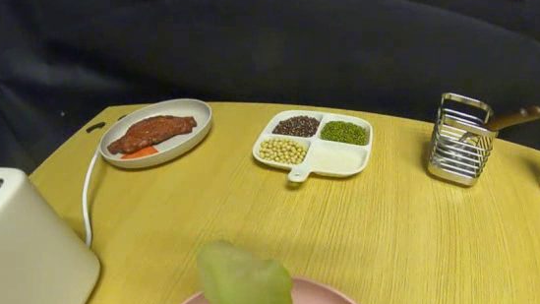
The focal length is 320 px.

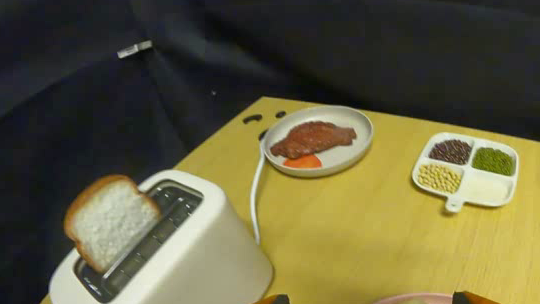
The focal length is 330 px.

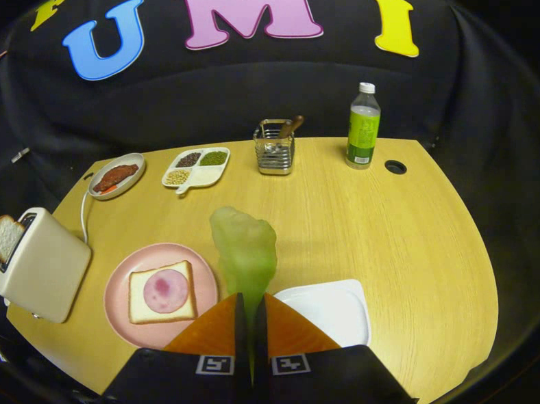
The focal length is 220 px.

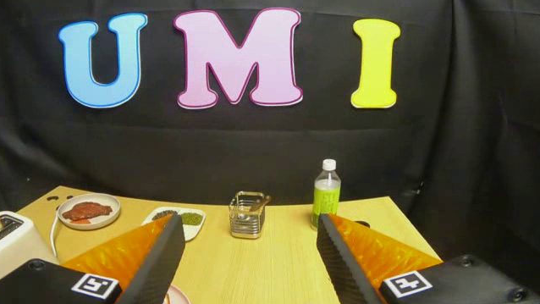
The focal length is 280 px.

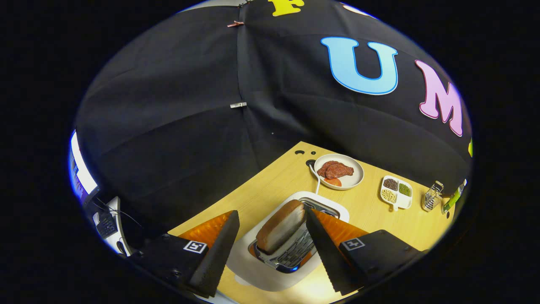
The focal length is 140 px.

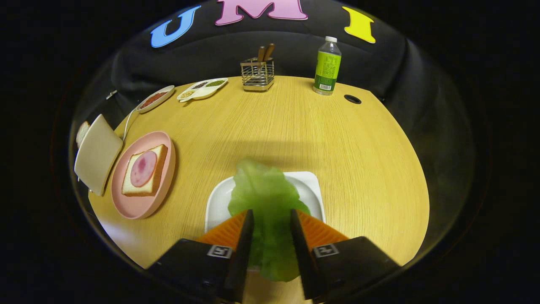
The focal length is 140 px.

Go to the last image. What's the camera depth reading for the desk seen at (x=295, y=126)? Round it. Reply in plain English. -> The depth is 25 cm.
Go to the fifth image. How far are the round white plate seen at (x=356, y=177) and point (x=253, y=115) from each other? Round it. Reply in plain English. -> Approximately 70 cm.
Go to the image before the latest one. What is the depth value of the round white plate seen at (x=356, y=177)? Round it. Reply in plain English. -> About 47 cm.
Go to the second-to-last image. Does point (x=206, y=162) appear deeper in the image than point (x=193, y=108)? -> yes
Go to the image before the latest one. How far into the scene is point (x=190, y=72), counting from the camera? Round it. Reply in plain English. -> Looks like 47 cm.
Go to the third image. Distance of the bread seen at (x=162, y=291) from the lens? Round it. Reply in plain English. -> It's roughly 27 cm from the lens.
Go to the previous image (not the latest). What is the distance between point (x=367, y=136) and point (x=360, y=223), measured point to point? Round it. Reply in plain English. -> Best guess: 43 cm.
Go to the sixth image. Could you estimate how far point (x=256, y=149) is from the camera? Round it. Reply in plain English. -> I'd say 22 cm.
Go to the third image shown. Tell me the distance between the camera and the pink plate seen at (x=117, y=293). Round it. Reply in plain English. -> Roughly 28 cm from the viewpoint.
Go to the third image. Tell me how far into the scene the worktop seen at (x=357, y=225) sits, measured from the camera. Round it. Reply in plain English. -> I'd say 37 cm.
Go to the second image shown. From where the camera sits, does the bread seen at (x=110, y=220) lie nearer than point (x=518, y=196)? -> yes
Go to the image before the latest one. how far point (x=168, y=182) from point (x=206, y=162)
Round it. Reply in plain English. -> ~27 cm
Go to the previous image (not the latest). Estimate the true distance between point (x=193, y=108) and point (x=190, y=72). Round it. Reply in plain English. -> approx 24 cm
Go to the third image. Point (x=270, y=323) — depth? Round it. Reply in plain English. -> 10 cm.
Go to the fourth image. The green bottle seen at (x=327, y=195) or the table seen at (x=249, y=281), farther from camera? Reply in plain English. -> I think the green bottle.
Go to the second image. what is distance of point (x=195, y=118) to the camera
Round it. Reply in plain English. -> 104 cm or so.
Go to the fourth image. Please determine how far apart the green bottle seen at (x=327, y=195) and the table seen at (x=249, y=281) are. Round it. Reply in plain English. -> Looks like 28 cm.
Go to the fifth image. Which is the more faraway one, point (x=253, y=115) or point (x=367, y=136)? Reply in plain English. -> Point (x=253, y=115), I'd say.
